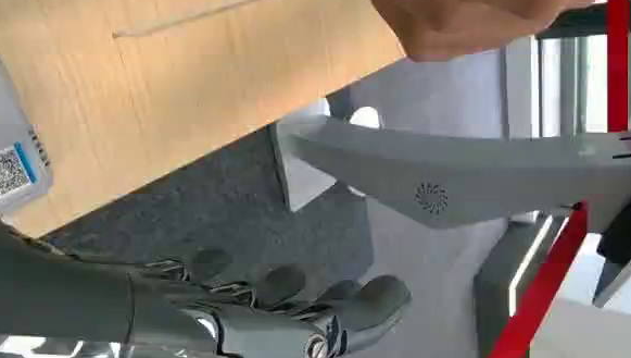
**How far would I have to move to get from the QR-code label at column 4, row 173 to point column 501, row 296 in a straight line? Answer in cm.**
Roughly 354 cm

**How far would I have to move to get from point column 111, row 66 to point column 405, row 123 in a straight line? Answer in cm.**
Roughly 200 cm

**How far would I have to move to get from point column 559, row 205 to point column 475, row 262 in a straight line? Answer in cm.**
Roughly 251 cm

